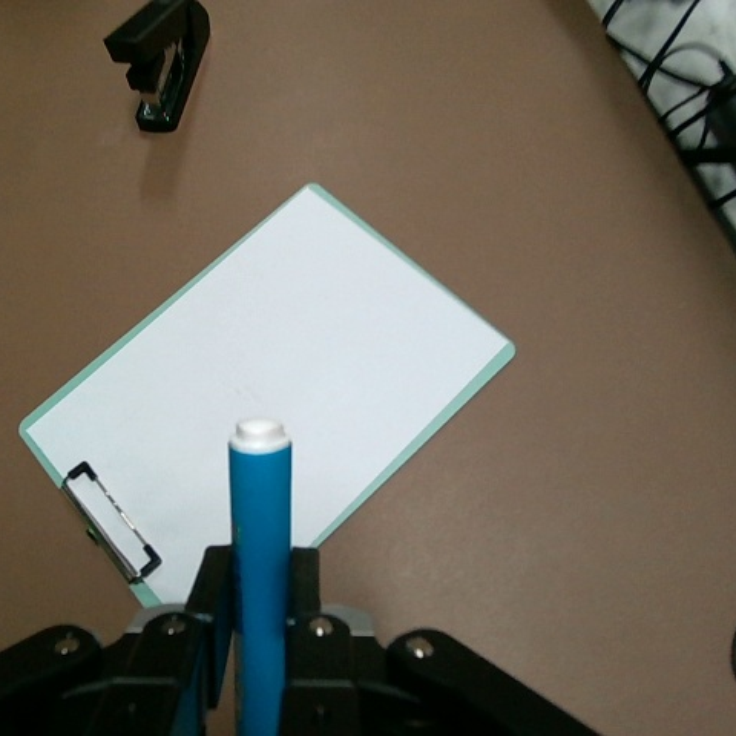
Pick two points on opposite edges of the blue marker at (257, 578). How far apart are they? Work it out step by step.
Physical size ~ 1.3 cm
Edges: (235, 578), (289, 578)
Size in the image = 289 - 235 = 54 px
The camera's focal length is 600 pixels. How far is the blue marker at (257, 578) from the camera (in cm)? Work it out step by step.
Distance = focal length * physical size / size in the image = 600 * 1.3 / 54 = 14.4 cm
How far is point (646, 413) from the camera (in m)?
0.398
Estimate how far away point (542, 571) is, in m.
0.370
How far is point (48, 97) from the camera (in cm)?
58.4
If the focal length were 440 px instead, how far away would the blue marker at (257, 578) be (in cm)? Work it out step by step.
Distance = focal length * physical size / size in the image = 440 * 1.3 / 54 = 10.6 cm
